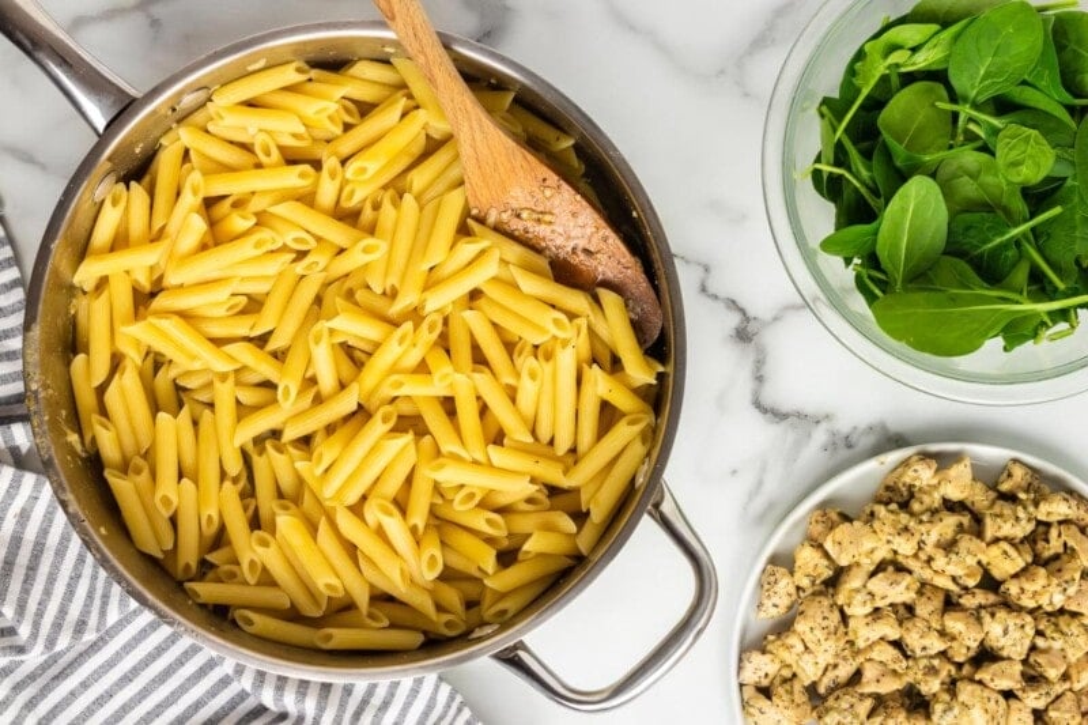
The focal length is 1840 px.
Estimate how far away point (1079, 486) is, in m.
0.903
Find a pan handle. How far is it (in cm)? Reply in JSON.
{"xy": [660, 652], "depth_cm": 84.2}
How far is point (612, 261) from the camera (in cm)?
85.2
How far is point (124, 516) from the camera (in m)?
0.850
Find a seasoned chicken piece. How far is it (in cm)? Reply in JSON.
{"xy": [820, 625], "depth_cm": 90.2}
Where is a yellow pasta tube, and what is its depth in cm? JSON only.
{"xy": [188, 529], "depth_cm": 85.0}
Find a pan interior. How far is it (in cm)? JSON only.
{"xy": [57, 339], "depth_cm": 84.7}
